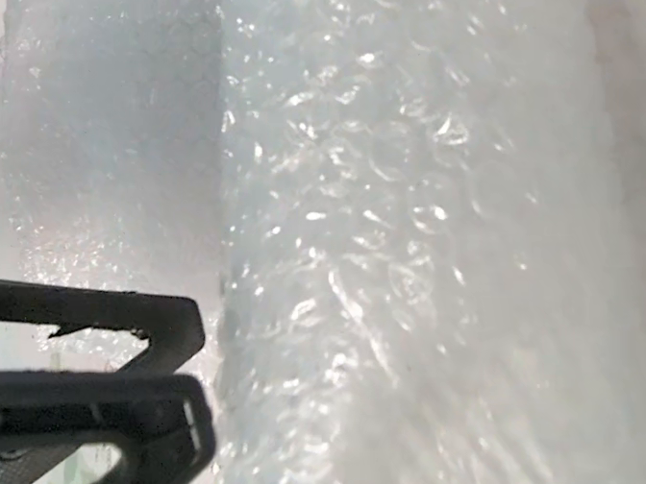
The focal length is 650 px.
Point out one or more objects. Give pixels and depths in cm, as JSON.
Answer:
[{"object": "bubble wrap", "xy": [417, 257], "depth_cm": 10.7}]

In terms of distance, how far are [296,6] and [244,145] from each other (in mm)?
27

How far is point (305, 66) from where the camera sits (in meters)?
0.118

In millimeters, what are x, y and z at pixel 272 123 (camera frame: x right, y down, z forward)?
(-9, -21, 120)

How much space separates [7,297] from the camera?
0.614ft

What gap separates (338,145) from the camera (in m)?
0.113

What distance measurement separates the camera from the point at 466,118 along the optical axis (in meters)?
0.110

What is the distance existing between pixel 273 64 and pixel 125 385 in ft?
0.188

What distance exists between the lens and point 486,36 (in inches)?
4.43

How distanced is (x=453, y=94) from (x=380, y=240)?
27 mm

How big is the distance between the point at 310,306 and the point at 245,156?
31 millimetres

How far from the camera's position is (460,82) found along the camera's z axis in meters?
0.111

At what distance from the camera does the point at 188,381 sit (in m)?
0.120

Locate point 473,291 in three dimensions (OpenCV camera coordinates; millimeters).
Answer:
(25, 7, 107)

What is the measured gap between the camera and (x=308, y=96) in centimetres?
11.7
